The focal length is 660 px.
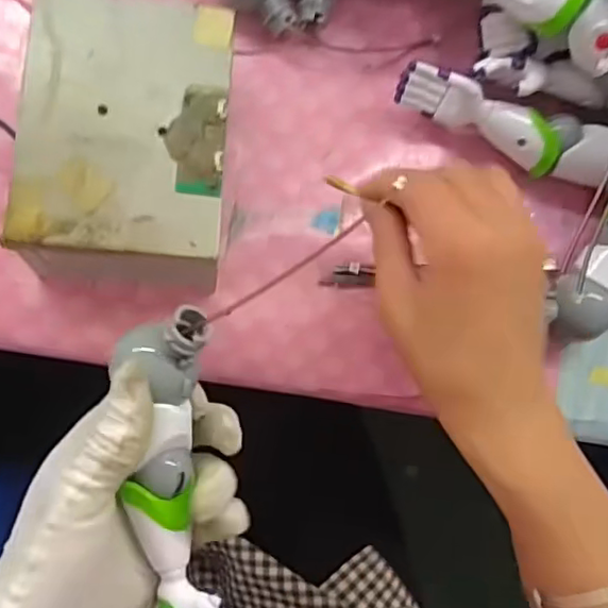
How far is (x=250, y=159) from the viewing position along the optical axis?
369mm

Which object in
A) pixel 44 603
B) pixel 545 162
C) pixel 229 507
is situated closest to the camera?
pixel 44 603

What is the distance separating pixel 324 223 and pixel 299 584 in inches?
9.75

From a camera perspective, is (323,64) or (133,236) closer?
(133,236)

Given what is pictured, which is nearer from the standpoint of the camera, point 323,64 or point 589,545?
point 589,545

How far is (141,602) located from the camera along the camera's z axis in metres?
0.273

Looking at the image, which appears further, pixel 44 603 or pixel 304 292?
pixel 304 292

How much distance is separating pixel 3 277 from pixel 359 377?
0.628 ft

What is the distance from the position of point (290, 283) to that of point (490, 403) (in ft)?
0.426

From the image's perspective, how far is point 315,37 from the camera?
391 mm

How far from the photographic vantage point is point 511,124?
0.367 m

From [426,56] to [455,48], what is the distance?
0.056 feet

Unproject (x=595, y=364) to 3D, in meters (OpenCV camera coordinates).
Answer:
(0.165, 0.035, 0.370)

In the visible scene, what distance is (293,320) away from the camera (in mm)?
349

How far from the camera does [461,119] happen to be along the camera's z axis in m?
0.372

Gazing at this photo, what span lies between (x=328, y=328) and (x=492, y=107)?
0.491ft

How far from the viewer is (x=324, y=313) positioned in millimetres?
354

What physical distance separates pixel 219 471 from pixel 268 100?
0.692 ft

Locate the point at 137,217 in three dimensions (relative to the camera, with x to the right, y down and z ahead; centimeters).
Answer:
(-7.4, -3.8, 29.5)

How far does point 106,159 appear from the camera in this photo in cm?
30.0

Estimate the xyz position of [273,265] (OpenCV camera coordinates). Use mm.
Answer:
(-16, -20, 358)

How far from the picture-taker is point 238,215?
36.1 cm

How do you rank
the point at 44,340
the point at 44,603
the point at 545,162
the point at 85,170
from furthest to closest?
the point at 545,162
the point at 44,340
the point at 85,170
the point at 44,603
